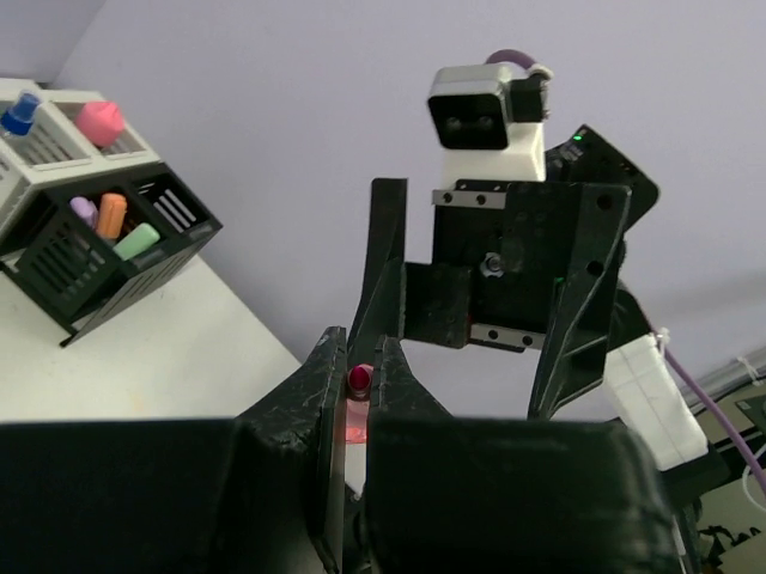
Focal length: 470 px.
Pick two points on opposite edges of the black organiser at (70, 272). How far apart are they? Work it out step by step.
Physical span: about 20.9 cm
Edges: (28, 295), (177, 177)
Span in pixels = sqrt((177 - 28)^2 + (295 - 177)^2) = 190 px
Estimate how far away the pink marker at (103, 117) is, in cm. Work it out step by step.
Physical span: about 4.7 cm
Edges: (89, 137), (114, 104)
Span in pixels = sqrt((114 - 89)^2 + (137 - 104)^2) = 41 px
Distance = focal length * physical span / span in pixels = 470 * 4.7 / 41 = 53.9 cm
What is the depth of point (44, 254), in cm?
45.1
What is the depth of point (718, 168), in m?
0.606
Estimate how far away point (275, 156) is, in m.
0.711
